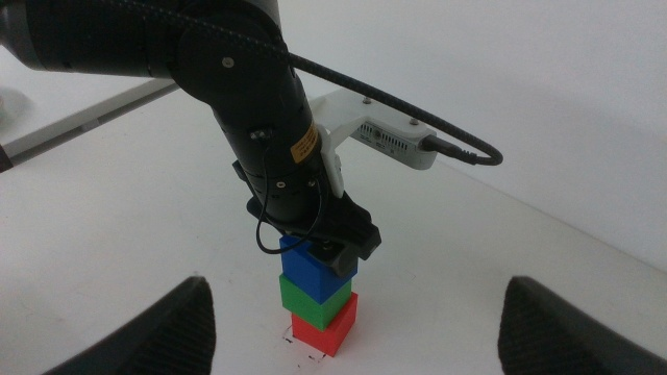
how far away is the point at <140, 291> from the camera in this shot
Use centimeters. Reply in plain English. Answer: The camera's distance to the point at <140, 291> comes out to 53.6 centimetres.
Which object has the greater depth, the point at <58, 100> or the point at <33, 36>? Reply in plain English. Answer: Between the point at <33, 36> and the point at <58, 100>, the one that lies farther from the camera is the point at <58, 100>.
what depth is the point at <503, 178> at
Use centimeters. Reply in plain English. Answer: The camera depth at the point at <503, 178> is 66.8 centimetres.
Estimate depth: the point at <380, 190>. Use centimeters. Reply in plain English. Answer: Along the camera's viewing axis, the point at <380, 190> is 66.8 centimetres out.
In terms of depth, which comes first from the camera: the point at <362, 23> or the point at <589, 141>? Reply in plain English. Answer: When the point at <362, 23> and the point at <589, 141> are compared by distance to the camera, the closer is the point at <589, 141>.
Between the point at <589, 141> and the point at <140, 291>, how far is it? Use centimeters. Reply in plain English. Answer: Measured point to point, the point at <140, 291> and the point at <589, 141> are 55.2 centimetres apart.
